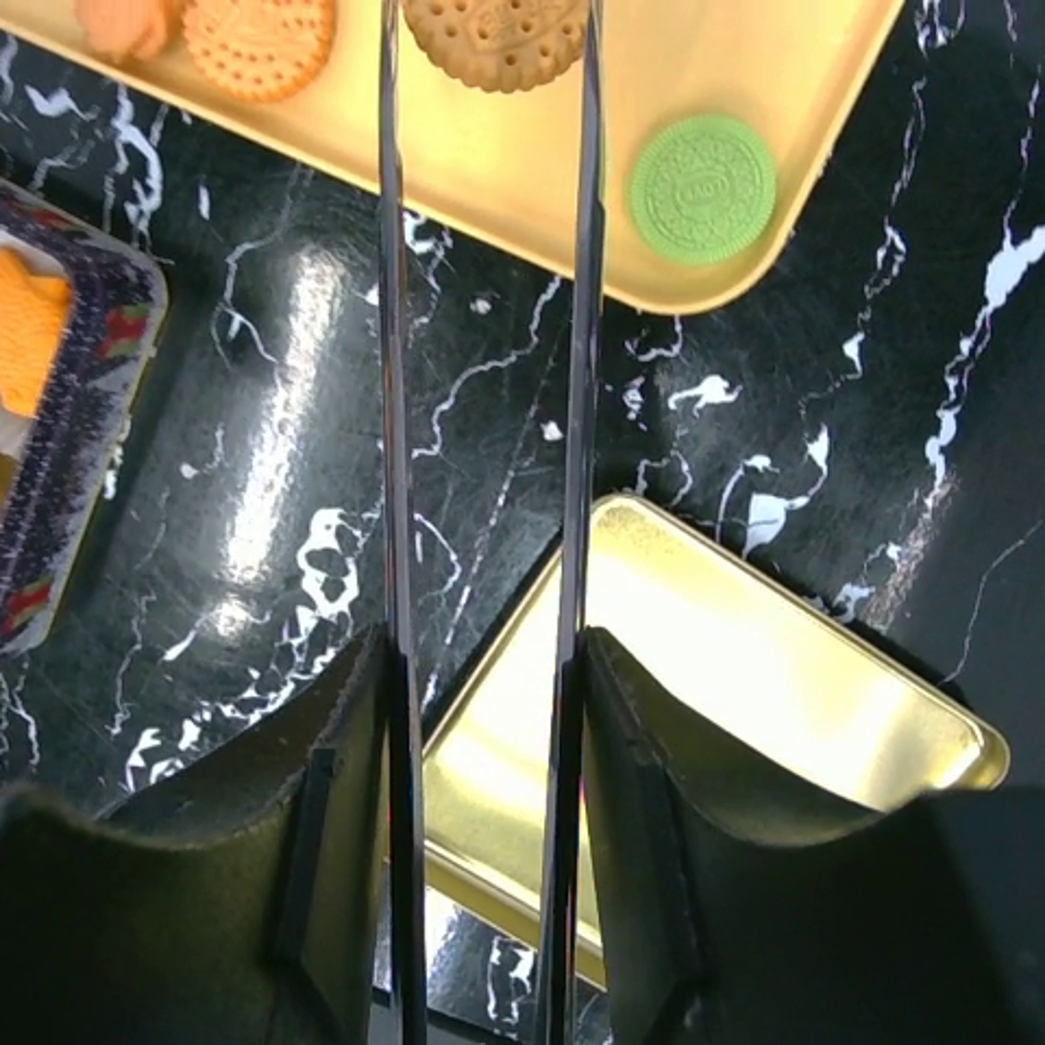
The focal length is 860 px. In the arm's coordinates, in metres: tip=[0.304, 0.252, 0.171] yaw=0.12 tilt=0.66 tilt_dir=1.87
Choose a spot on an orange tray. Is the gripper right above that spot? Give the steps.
Orange tray: at (776, 64)
Where the gripper would land: (552, 488)
Offset right in the picture ≈ 0.068 m
Offset up in the picture ≈ 0.133 m
Picture right, in the arm's axes = (cos(yaw), sin(yaw)) = (cos(0.12), sin(0.12)) = (0.993, 0.120)
Picture up, in the arm's axes = (-sin(yaw), cos(yaw)) = (-0.120, 0.993)
Move = offset right · picture right + offset up · picture up = 0.068 · (0.993, 0.120) + 0.133 · (-0.120, 0.993) = (0.052, 0.140) m
Target = tip + move = (0.304, 0.252) + (0.052, 0.140) = (0.356, 0.392) m
Distance to move = √(0.052² + 0.140²) = 0.149 m
Lined up (within 0.02 m)? 0.149 ≥ 0.02, so no
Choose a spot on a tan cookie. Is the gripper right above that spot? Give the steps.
Tan cookie: at (262, 48)
Where the gripper would land: (552, 488)
Offset right in the picture ≈ -0.089 m
Offset up in the picture ≈ 0.141 m
Picture right, in the arm's axes = (cos(yaw), sin(yaw)) = (cos(0.12), sin(0.12)) = (0.993, 0.120)
Picture up, in the arm's axes = (-sin(yaw), cos(yaw)) = (-0.120, 0.993)
Move = offset right · picture right + offset up · picture up = -0.089 · (0.993, 0.120) + 0.141 · (-0.120, 0.993) = (-0.105, 0.129) m
Target = tip + move = (0.304, 0.252) + (-0.105, 0.129) = (0.199, 0.381) m
Distance to move = √((-0.105)² + 0.129²) = 0.166 m
Lined up (within 0.02 m)? 0.166 ≥ 0.02, so no
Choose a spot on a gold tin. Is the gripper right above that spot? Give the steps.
Gold tin: at (776, 673)
Where the gripper would land: (552, 488)
Offset right in the picture ≈ 0.082 m
Offset up in the picture ≈ -0.068 m
Picture right, in the arm's axes = (cos(yaw), sin(yaw)) = (cos(0.12), sin(0.12)) = (0.993, 0.120)
Picture up, in the arm's axes = (-sin(yaw), cos(yaw)) = (-0.120, 0.993)
Move = offset right · picture right + offset up · picture up = 0.082 · (0.993, 0.120) + (-0.068) · (-0.120, 0.993) = (0.090, -0.058) m
Target = tip + move = (0.304, 0.252) + (0.090, -0.058) = (0.394, 0.194) m
Distance to move = √(0.090² + (-0.058)²) = 0.107 m
Lined up (within 0.02 m)? 0.107 ≥ 0.02, so no
